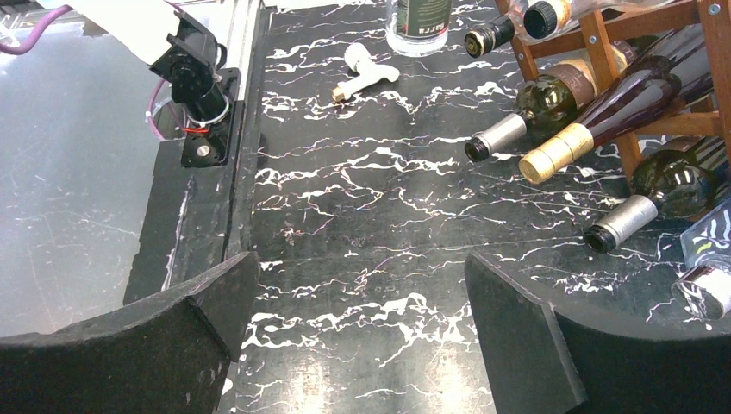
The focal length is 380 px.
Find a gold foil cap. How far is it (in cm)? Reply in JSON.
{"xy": [571, 142], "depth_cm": 33.3}
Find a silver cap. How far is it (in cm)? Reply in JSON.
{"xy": [702, 288], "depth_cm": 26.4}
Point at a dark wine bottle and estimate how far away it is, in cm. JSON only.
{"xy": [678, 183], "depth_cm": 36.2}
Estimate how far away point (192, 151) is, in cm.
55.5
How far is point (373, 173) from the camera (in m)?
0.52
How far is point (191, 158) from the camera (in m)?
0.55
